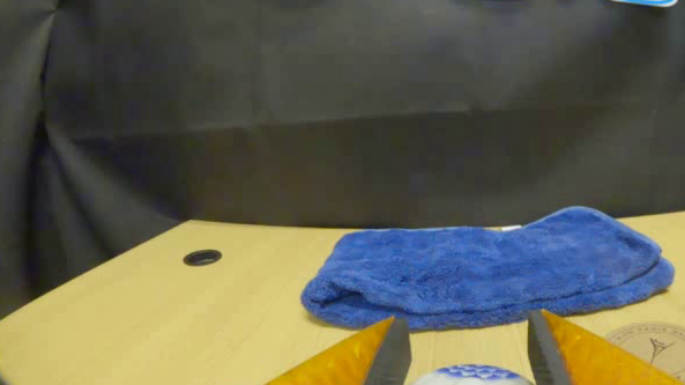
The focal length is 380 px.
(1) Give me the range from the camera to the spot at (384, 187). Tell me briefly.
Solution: The depth is 56.1 cm.
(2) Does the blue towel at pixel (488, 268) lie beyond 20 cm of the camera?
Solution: Yes
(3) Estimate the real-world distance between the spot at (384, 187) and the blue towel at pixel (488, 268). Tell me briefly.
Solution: About 25.5 cm apart.
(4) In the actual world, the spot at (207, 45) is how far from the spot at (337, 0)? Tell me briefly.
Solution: Around 24.1 cm.
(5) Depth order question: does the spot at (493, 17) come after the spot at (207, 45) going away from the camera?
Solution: No
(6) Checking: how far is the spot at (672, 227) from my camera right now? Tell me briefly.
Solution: I'd estimate 37.5 cm.
